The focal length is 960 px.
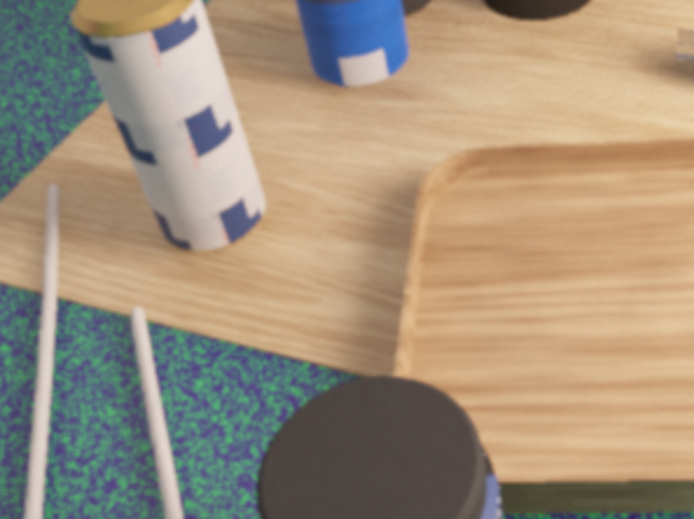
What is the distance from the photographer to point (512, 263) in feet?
1.463

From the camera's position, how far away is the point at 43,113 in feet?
2.010

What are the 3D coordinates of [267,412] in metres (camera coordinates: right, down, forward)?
(-0.032, 0.064, 0.421)

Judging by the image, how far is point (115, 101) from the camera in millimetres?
431

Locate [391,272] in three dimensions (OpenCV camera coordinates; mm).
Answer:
(21, 6, 461)

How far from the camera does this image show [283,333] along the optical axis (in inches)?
17.61

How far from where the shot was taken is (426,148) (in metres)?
0.521

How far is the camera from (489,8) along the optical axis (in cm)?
60.7

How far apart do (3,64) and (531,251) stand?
15.69 inches

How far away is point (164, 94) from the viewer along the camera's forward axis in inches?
16.64

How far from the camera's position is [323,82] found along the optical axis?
58.1cm

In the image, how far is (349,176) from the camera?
51.6 cm

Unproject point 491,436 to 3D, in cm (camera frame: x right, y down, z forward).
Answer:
(5.7, 7.0, 38.4)
